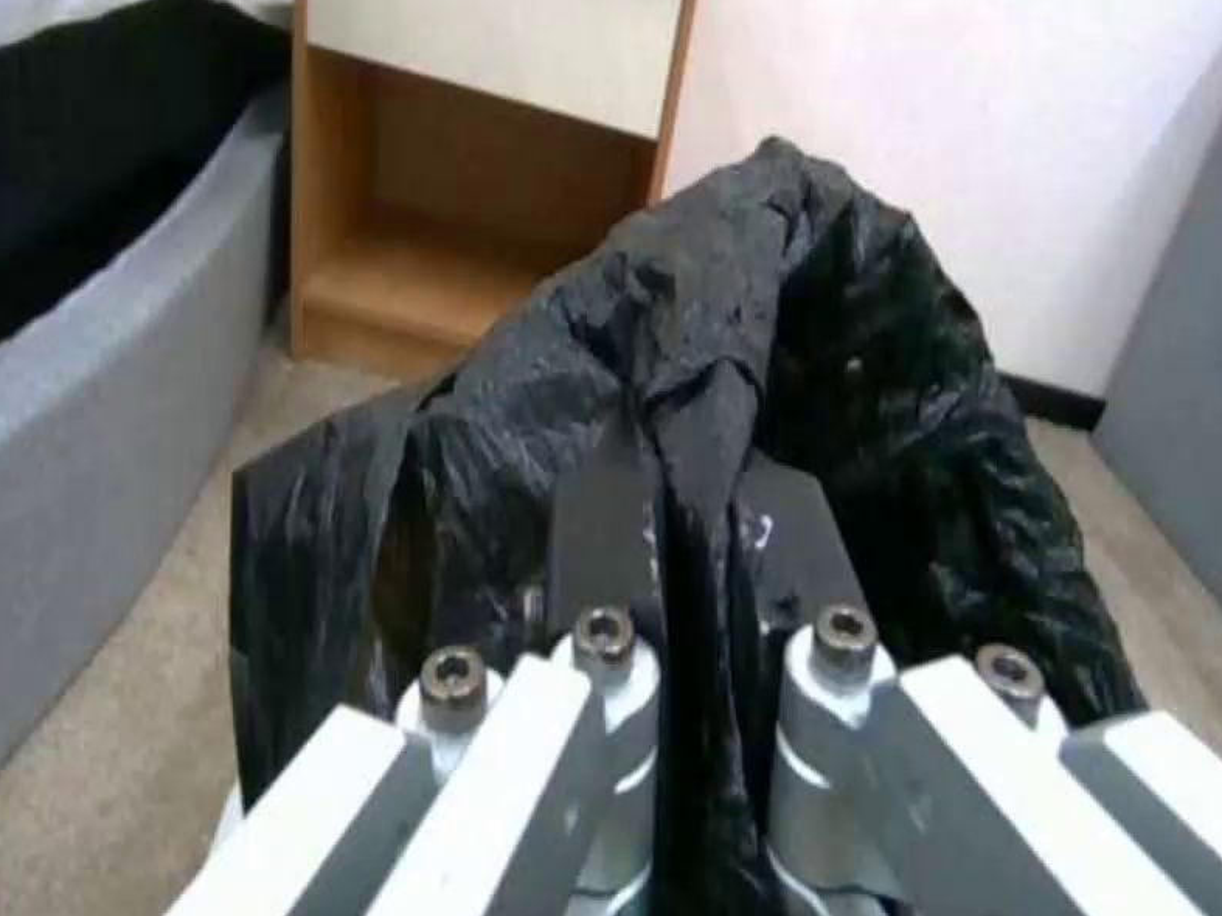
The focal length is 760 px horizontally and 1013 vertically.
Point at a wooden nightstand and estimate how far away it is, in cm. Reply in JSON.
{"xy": [494, 45], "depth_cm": 76.6}
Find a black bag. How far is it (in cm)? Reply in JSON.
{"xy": [638, 333], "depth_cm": 14.3}
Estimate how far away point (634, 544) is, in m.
0.106
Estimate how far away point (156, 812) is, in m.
0.485
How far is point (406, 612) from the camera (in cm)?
13.8
